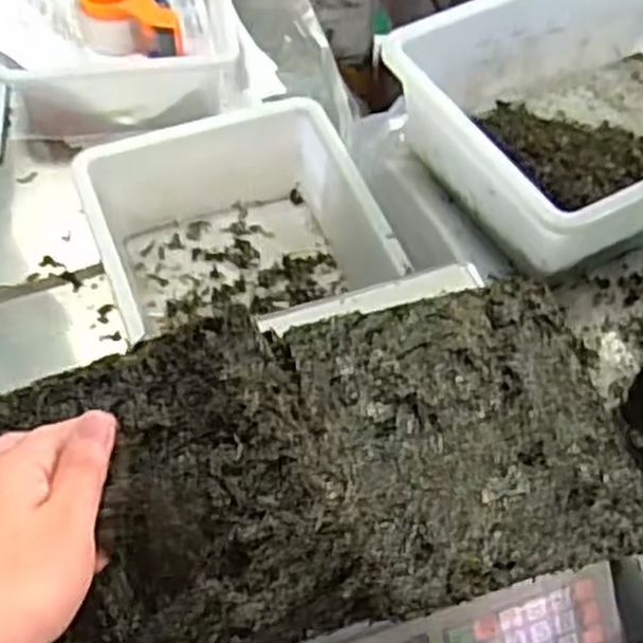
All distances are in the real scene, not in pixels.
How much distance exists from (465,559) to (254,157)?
2.100 ft

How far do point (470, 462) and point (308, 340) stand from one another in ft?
0.427

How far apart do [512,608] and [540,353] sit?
165 millimetres

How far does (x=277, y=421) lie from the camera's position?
1.509 feet

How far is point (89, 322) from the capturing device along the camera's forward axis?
90.1 centimetres

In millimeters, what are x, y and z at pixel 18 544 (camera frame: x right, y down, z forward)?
(-115, 85, 304)

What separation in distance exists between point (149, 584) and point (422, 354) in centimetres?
22.2

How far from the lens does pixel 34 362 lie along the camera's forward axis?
871 millimetres

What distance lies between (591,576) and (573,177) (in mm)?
411

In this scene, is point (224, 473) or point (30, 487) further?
point (224, 473)

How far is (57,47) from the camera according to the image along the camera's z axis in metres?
1.103

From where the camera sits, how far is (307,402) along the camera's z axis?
50.5 centimetres

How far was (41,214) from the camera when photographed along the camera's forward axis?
3.268 feet

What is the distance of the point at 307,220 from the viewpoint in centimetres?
98.7

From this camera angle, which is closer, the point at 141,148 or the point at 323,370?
the point at 323,370

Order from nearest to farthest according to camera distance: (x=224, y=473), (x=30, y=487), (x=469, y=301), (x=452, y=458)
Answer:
1. (x=30, y=487)
2. (x=224, y=473)
3. (x=452, y=458)
4. (x=469, y=301)

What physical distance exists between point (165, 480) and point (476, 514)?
181 millimetres

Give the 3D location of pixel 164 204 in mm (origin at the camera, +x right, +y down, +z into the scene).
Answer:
(-178, -128, 974)

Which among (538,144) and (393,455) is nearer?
(393,455)

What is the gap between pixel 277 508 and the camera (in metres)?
0.431

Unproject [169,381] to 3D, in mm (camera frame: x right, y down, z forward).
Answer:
(-91, 37, 496)

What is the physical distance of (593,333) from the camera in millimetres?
720

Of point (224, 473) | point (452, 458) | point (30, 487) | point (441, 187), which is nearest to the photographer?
point (30, 487)
